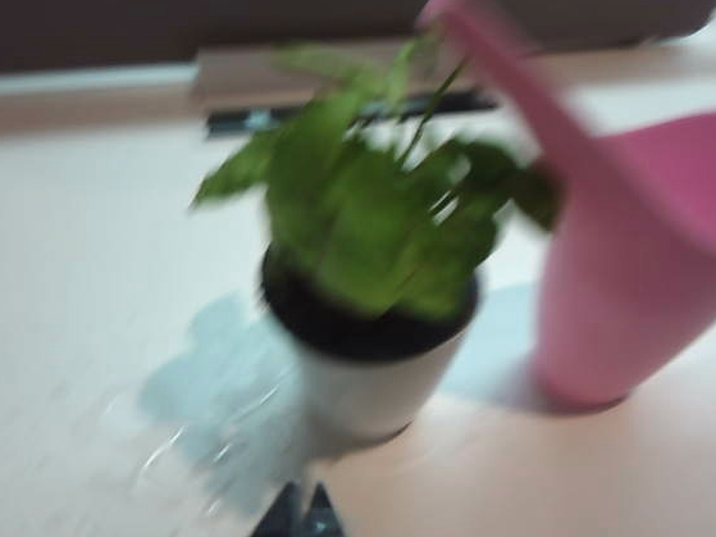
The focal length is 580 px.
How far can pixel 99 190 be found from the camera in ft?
2.004

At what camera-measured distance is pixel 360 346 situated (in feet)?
1.066

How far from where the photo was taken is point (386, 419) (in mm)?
390

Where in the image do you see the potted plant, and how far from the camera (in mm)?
[372,363], 319 mm

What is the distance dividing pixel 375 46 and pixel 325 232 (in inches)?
24.45

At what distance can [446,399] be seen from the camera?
457 mm

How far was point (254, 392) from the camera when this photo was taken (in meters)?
0.451

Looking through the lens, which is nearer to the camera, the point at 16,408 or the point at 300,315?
the point at 300,315

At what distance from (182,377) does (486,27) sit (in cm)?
34.6

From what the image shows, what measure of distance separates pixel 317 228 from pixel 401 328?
12.2 centimetres

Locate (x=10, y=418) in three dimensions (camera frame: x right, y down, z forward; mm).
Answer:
(-251, 108, 424)

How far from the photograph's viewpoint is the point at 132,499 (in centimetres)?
38.8

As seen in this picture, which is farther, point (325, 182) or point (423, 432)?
point (423, 432)

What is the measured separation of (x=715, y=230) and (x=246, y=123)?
0.523 metres

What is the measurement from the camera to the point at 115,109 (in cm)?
71.9

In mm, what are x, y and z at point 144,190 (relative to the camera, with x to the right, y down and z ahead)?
(-225, -82, 615)

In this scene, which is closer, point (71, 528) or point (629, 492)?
point (71, 528)

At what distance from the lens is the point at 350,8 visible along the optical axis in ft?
2.460

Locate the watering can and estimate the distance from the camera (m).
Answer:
[660, 259], 0.303 m
